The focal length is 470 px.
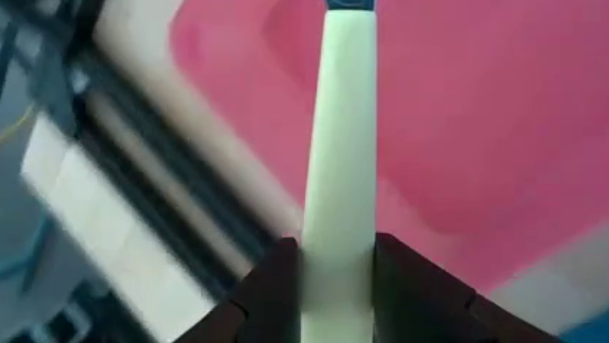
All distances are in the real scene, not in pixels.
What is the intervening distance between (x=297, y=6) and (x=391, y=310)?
0.204 meters

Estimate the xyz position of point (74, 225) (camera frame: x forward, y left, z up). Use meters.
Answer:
(0.409, 0.206, -0.048)

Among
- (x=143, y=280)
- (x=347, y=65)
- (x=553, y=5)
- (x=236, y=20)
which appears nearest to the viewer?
(x=347, y=65)

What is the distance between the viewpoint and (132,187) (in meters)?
0.331

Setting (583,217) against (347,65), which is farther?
(583,217)

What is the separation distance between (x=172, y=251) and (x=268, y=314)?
0.279m

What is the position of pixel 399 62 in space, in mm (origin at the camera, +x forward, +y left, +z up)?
(237, -48, 54)

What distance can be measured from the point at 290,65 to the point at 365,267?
186mm

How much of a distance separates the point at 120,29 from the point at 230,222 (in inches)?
5.93

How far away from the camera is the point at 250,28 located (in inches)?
10.34

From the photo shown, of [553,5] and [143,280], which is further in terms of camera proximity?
[143,280]

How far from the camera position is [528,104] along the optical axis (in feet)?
0.708

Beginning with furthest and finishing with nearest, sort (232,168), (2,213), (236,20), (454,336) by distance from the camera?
(2,213)
(232,168)
(236,20)
(454,336)

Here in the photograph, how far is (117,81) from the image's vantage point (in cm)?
31.6

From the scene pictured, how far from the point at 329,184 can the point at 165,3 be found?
0.240 m

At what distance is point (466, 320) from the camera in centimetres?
6.7

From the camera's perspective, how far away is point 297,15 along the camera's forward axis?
25.4 centimetres

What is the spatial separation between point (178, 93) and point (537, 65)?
0.681 feet

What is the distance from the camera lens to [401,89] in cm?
24.1

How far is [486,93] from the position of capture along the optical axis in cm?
22.3

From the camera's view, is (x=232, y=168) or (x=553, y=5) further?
(x=232, y=168)

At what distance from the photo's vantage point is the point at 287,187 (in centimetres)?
28.3

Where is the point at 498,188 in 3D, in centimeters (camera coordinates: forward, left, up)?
(23.3, -9.5, -0.9)
